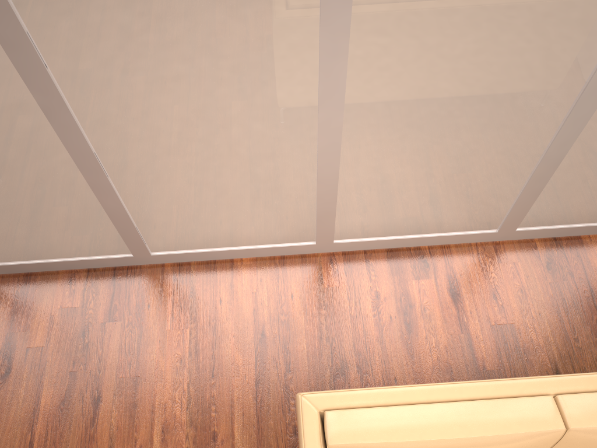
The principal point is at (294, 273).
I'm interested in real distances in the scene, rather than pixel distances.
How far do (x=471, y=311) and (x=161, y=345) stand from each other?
5.52 feet

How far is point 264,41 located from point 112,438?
1.96 meters

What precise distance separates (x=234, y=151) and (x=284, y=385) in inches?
47.2

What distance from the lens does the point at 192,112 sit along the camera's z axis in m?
1.95

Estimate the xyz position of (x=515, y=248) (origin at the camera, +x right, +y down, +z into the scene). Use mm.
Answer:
(1270, -145, 2966)

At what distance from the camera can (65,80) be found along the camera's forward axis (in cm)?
178

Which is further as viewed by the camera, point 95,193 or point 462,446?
point 95,193

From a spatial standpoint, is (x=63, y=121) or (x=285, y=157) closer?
(x=63, y=121)

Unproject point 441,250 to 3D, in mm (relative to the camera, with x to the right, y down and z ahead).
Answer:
(846, -136, 2975)

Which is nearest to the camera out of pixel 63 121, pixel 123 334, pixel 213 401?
pixel 63 121

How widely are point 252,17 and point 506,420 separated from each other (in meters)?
1.55

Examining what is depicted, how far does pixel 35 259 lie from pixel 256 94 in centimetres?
171

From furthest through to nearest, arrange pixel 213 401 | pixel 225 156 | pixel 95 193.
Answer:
pixel 213 401 > pixel 95 193 > pixel 225 156

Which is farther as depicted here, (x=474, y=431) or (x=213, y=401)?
(x=213, y=401)

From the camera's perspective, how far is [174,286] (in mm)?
2914

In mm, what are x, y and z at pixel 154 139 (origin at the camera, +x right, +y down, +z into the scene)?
(-562, -541, 2067)

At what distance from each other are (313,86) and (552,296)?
1.83m

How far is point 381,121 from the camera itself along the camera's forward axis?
2058 millimetres

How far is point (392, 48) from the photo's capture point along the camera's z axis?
5.74 feet

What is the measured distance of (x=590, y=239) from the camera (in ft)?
9.78

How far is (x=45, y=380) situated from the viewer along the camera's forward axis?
2.69 metres

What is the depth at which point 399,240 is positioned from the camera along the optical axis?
289 centimetres

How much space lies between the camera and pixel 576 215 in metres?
2.78
